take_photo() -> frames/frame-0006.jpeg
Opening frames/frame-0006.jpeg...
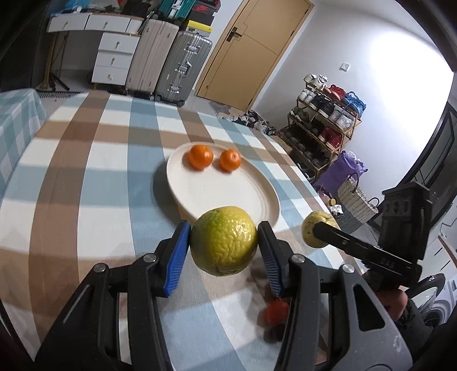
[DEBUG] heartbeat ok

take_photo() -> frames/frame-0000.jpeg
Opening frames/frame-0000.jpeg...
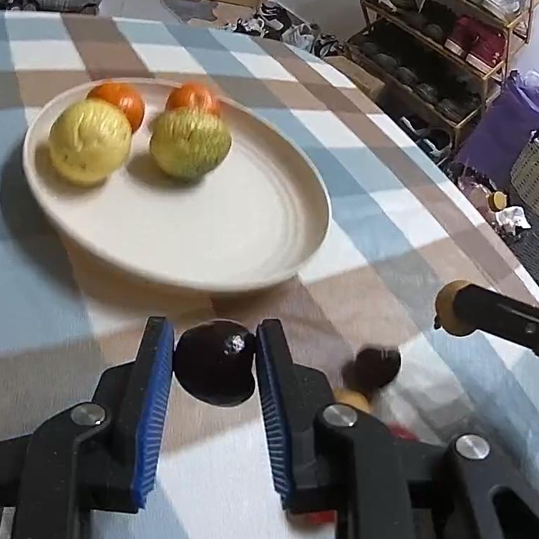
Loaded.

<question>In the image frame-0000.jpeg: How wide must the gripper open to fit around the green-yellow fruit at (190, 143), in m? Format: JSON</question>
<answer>{"estimate_m": 0.048}</answer>
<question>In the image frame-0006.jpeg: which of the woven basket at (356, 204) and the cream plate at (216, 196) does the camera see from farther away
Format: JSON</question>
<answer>{"estimate": "woven basket"}</answer>
